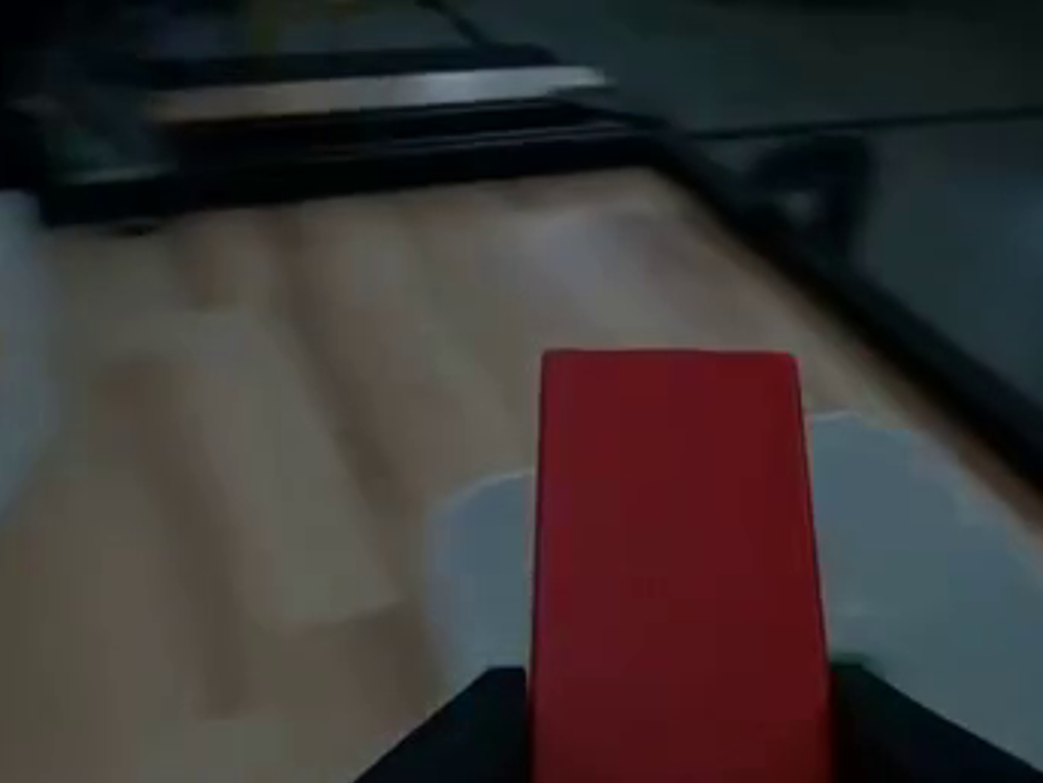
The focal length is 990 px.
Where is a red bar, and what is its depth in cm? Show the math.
Location: (669, 600)
Opposite edges: (533, 621), (823, 621)
Span in the image = 823 - 533 = 290 px
True span: about 2.9 cm
Depth = focal length * true span / span in the image = 990 * 2.9 / 290 = 9.9 cm
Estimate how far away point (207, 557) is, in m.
0.326
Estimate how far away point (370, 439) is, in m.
0.381
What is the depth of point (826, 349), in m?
0.464
